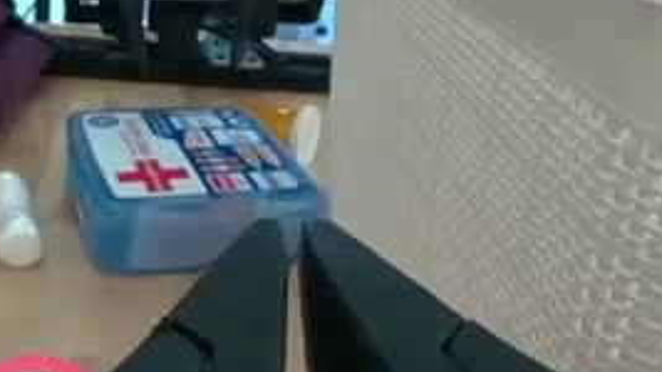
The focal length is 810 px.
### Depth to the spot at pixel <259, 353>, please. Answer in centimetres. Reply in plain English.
The spot at pixel <259, 353> lies at roughly 7 cm from the camera.

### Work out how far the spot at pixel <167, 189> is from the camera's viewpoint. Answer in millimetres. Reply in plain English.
In camera coordinates, the spot at pixel <167, 189> has a depth of 436 mm.

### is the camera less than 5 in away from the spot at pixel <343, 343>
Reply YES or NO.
YES

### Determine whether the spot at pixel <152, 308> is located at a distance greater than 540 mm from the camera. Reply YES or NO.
NO

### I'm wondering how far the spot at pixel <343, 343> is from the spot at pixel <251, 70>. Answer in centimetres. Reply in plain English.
The vector from the spot at pixel <251, 70> to the spot at pixel <343, 343> has a length of 69 cm.

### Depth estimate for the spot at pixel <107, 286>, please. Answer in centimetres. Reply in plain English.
From the viewpoint of this photo, the spot at pixel <107, 286> is 43 cm away.

